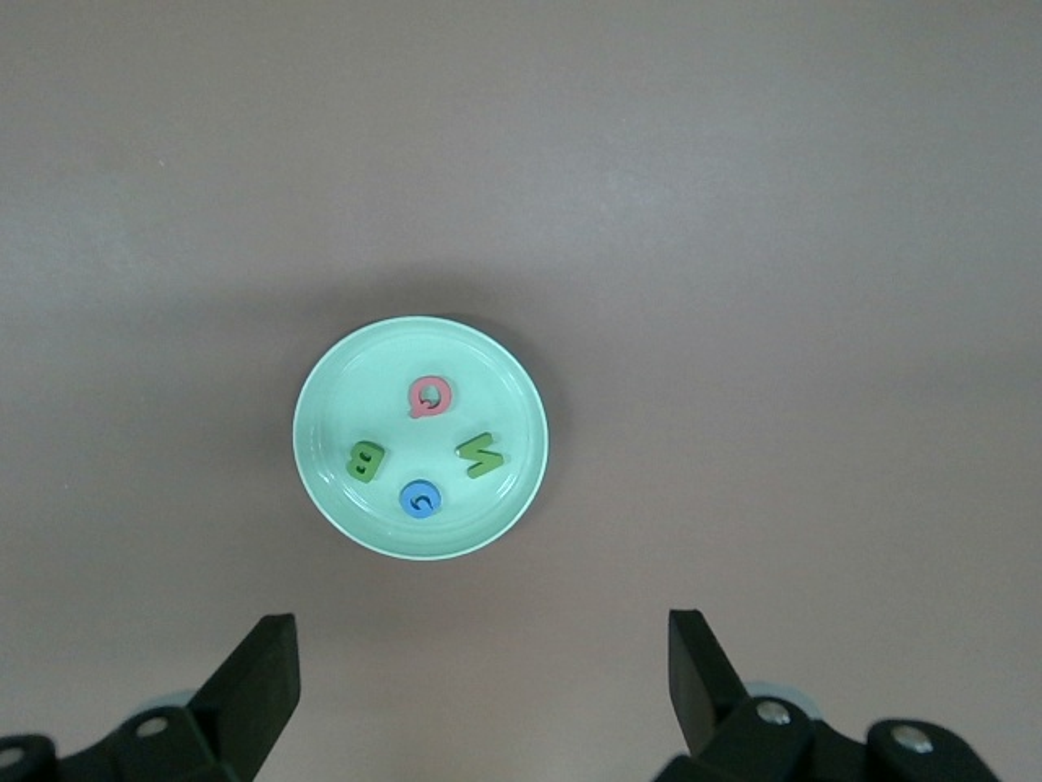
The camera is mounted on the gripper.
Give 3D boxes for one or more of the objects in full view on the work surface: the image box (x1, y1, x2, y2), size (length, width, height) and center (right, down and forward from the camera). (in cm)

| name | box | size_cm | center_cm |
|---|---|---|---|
| mint green plate | [293, 316, 549, 560] | [19.3, 19.2, 2.2] | [-7.8, 3.9, 50.5] |

